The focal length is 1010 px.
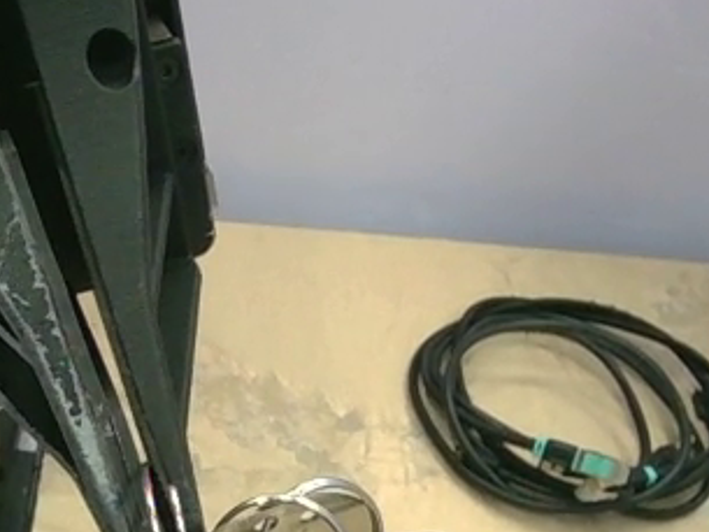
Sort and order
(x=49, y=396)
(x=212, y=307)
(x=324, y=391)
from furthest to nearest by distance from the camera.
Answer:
(x=212, y=307) → (x=324, y=391) → (x=49, y=396)

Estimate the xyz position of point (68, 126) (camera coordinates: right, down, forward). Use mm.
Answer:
(-45, -22, 156)

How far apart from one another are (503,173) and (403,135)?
7.7 cm

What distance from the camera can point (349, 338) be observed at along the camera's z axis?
62.5 centimetres

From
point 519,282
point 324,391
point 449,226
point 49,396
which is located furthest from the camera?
point 449,226

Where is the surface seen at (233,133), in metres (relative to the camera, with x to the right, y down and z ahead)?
(-0.084, -0.088, 0.688)

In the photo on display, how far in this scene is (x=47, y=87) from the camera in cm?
15.5

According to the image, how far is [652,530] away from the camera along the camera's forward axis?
21.57 inches

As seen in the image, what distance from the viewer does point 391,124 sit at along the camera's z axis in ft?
2.301

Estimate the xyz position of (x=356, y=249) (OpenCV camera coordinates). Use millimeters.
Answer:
(-2, -10, 702)

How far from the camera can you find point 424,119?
70.1 cm

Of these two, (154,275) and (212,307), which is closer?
(154,275)

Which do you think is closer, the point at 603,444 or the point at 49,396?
the point at 49,396

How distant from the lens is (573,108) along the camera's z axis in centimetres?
71.2

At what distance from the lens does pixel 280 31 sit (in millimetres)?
653

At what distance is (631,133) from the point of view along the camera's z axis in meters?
0.729

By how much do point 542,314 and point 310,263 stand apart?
149mm

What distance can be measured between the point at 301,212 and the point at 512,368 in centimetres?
19.3

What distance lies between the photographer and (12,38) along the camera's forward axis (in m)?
0.159

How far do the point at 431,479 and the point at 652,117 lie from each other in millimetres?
313

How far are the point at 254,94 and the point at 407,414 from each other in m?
0.237

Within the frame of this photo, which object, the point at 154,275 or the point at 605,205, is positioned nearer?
the point at 154,275

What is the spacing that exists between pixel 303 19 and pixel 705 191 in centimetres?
31.1
